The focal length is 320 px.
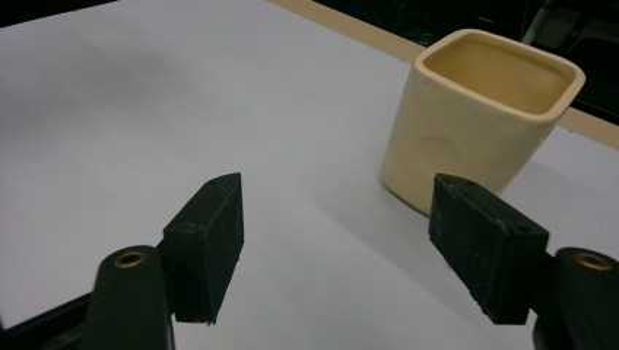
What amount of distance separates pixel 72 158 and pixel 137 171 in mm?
62

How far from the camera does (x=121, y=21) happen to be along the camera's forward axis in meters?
0.45

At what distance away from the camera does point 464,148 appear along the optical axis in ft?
0.60

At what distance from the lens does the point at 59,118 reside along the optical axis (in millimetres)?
304

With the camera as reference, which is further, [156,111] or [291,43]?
[291,43]

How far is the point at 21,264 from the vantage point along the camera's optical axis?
207 mm

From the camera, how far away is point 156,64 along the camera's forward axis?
14.82 inches

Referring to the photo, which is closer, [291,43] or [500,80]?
[500,80]

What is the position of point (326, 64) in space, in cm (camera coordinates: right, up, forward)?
(2.2, 13.7, 39.5)

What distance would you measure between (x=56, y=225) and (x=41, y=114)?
0.15 m

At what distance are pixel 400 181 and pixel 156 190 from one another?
0.19 m

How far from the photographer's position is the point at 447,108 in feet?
0.59

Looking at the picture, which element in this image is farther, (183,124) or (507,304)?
(183,124)

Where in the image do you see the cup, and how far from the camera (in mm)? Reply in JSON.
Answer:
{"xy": [475, 124], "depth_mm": 173}

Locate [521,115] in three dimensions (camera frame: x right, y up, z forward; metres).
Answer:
(0.106, 0.029, 0.156)

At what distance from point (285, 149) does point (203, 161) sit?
7.3cm

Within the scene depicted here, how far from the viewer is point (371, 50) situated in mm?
428

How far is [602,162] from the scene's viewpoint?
0.30m
